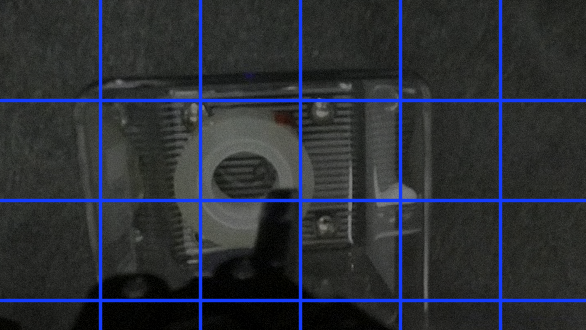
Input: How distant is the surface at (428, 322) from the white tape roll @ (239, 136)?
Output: 13.3 cm.
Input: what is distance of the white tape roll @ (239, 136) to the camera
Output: 25.5 cm.
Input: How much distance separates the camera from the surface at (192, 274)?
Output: 28.0 cm.
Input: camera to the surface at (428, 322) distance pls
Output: 29.5 cm.
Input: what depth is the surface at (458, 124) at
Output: 26.9 cm.
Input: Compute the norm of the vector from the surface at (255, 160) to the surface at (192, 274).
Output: 6.0 cm.
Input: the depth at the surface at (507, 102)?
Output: 26.7 cm.
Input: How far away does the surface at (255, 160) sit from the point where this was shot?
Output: 26.7 cm.
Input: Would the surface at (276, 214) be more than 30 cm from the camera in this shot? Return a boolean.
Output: False
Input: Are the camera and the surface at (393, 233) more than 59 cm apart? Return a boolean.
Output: False
